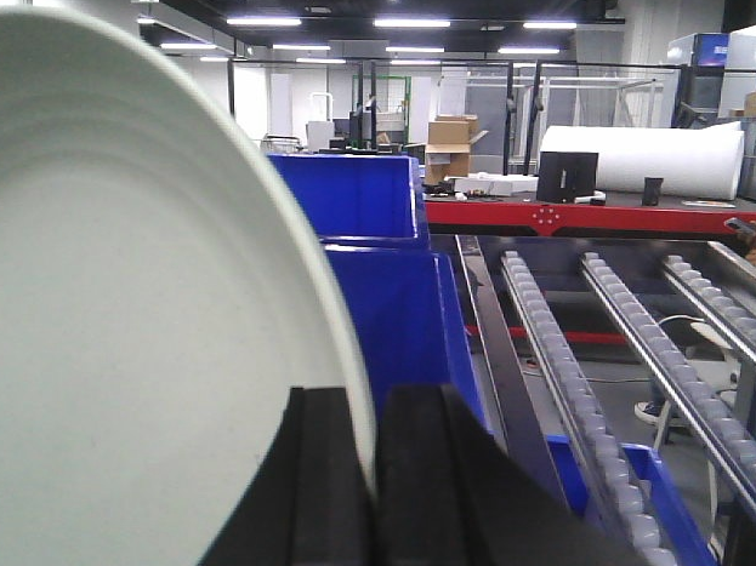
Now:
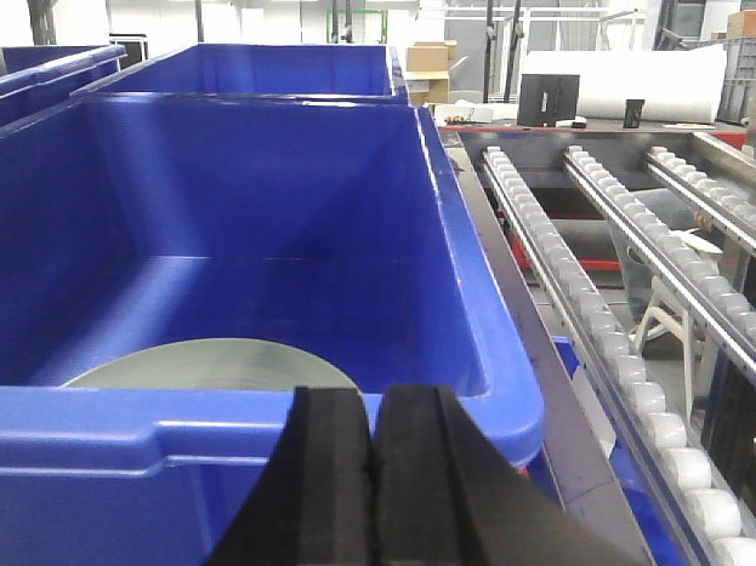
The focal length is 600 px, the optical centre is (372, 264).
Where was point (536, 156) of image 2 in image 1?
[553, 261]
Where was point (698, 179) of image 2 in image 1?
[712, 296]
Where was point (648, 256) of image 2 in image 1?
[663, 383]
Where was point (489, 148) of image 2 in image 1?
[507, 253]
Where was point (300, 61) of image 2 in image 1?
[328, 171]
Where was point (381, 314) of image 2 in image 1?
hidden
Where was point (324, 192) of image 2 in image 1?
hidden
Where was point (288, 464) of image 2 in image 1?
on the gripper
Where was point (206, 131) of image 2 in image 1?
hidden
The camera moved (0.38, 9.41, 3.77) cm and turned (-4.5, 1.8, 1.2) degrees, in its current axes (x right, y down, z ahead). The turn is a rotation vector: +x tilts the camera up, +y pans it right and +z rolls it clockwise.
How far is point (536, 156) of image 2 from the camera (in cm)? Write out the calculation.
Match in image 1: (553, 261)
Lens distortion: small
With the camera's turn undone = (553, 261) rotated by (4.5, -1.8, -1.2) degrees = (533, 210)
Disparity in y = 210 - 156 = 54 px
Pixels from centre = 210 - 264 = -54 px
Depth = (focal length × move down - pixels from centre × move ahead) / disparity = (600 × 9.41 - (-54) × 3.77) / 54 = (5646 - (-203.58)) / 54 = 5849.58 / 54 = 108.3 cm
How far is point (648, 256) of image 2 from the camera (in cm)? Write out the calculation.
Match in image 1: (663, 383)
Lens distortion: small
With the camera's turn undone = (663, 383) rotated by (4.5, -1.8, -1.2) degrees = (639, 328)
Disparity in y = 328 - 256 = 72 px
Pixels from centre = 328 - 264 = 64 px
Depth = (focal length × move down - pixels from centre × move ahead) / disparity = (600 × 9.41 - 64 × 3.77) / 72 = (5646 - 241.28) / 72 = 5404.72 / 72 = 75.1 cm
